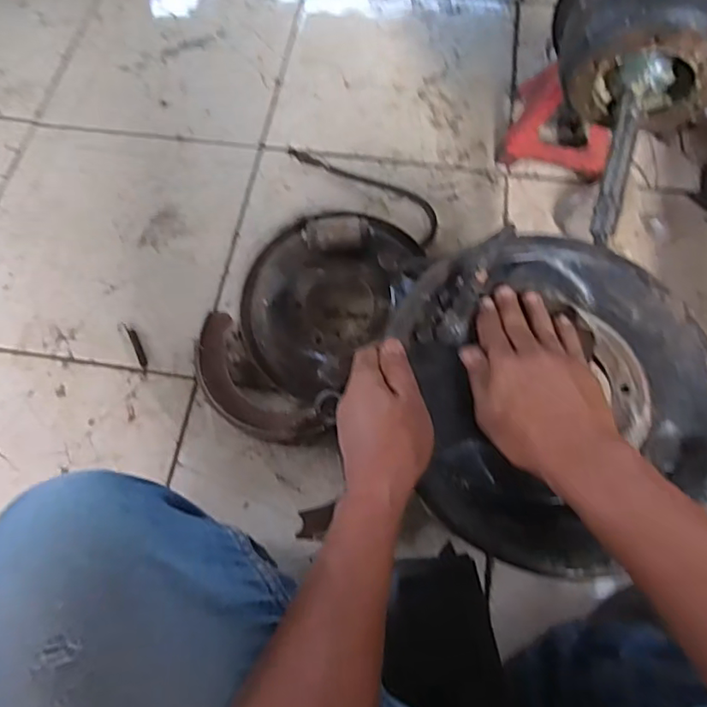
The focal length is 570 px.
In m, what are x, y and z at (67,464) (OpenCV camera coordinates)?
(-0.375, 0.143, 0.750)

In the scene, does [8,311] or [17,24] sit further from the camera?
[17,24]

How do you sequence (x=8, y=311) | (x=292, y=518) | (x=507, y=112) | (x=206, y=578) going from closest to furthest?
1. (x=206, y=578)
2. (x=292, y=518)
3. (x=8, y=311)
4. (x=507, y=112)

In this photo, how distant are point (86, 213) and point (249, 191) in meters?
0.260

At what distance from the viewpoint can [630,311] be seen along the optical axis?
1.640ft

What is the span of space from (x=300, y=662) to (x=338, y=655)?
2.1 cm

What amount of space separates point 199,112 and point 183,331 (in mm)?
410

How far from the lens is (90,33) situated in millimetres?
1004

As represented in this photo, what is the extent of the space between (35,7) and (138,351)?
745 mm

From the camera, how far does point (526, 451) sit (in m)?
0.390

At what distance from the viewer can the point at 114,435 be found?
76.1 centimetres

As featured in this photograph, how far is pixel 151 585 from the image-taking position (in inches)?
12.12

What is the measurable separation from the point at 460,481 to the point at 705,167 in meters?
0.761

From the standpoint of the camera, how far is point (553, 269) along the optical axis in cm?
50.0

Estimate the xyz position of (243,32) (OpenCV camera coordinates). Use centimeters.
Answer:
(-20.2, -58.8, 99.1)

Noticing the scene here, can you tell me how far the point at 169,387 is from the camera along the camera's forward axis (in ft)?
2.551

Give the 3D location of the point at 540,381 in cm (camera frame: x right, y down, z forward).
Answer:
(13.0, 1.8, 39.9)

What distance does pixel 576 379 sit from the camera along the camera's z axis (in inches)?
15.77

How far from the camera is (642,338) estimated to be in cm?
49.5

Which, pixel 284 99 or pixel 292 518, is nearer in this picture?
pixel 292 518

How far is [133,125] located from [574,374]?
0.855m

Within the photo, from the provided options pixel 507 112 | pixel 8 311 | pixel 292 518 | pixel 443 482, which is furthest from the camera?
pixel 507 112

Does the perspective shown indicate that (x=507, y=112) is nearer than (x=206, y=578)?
No
